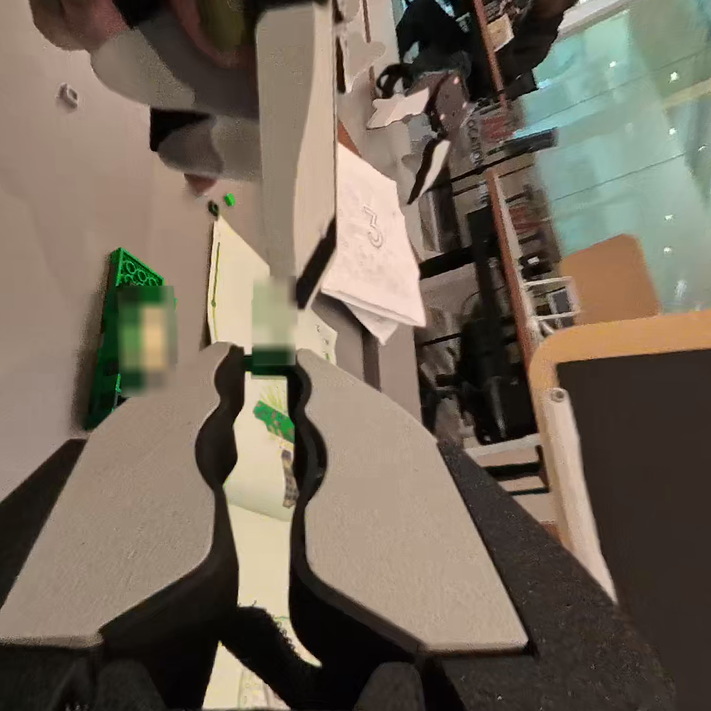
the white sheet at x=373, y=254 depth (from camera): 20.0 inches
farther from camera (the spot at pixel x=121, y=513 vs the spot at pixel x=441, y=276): the spot at pixel x=441, y=276
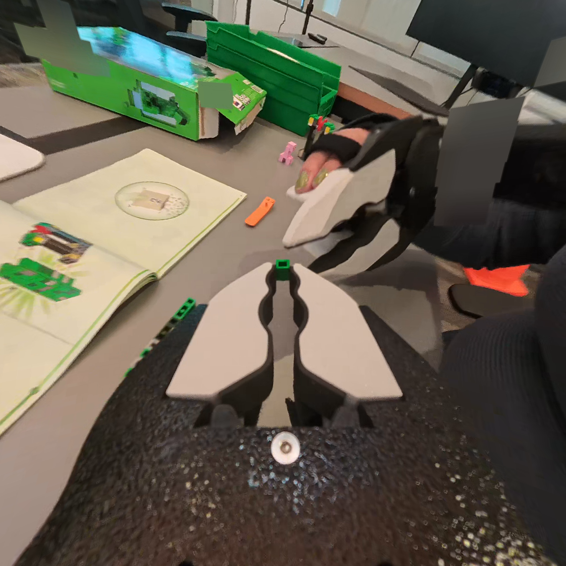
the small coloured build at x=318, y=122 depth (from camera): 18.0 inches
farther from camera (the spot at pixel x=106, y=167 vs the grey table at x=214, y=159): the grey table at x=214, y=159
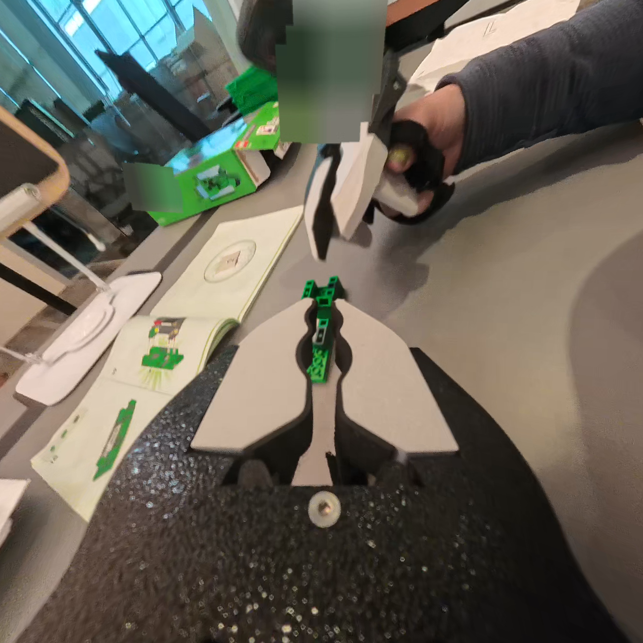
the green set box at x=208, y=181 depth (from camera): 19.3 inches
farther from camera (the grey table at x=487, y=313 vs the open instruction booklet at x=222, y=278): the open instruction booklet
